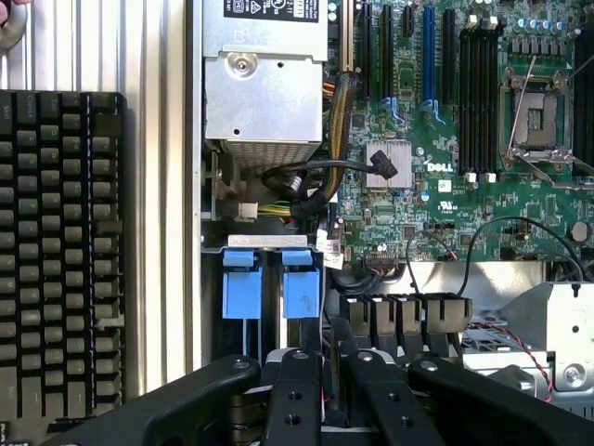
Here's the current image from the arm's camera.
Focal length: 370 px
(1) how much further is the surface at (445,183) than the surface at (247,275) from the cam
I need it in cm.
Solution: 15.6 centimetres.
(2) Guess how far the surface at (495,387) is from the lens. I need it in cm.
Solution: That's 9.0 centimetres.
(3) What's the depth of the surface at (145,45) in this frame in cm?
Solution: Estimated at 34.9 centimetres.
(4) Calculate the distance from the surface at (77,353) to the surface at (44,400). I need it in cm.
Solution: Looks like 5.1 centimetres.
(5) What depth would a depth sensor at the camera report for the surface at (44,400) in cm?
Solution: The surface at (44,400) sits about 31.6 centimetres away.
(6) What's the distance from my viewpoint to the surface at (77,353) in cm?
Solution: I'd say 31.5 centimetres.
